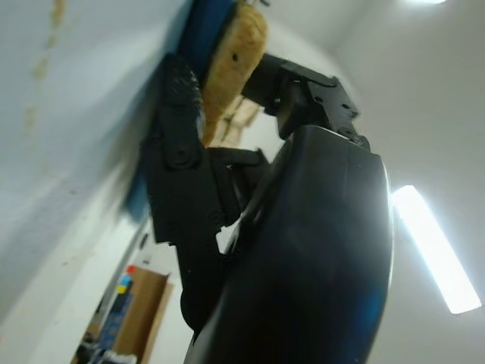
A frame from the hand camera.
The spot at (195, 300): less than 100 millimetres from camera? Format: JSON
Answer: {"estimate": true}
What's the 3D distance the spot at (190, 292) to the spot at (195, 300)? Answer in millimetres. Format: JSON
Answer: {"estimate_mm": 3}
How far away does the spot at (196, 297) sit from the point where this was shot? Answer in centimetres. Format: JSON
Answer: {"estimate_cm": 6.8}
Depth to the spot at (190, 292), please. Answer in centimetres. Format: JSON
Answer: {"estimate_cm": 6.9}
